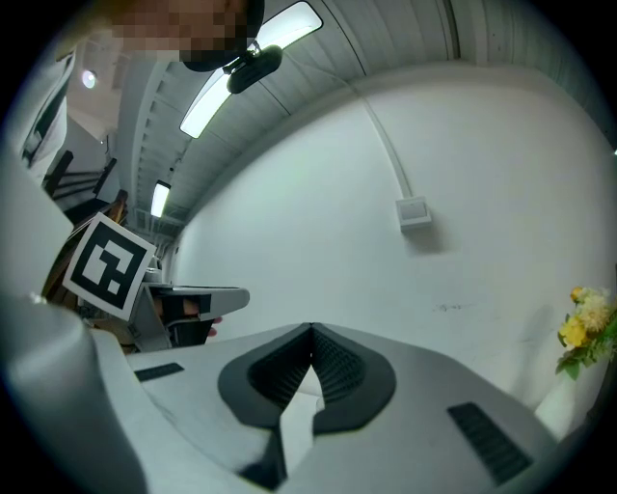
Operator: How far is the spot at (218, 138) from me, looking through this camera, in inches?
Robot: 46.8 in or so.
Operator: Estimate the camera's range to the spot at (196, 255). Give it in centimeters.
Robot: 142.5 cm from the camera.
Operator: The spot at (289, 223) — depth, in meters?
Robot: It's roughly 0.652 m from the lens.
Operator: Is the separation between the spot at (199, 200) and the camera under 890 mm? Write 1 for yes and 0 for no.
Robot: 0
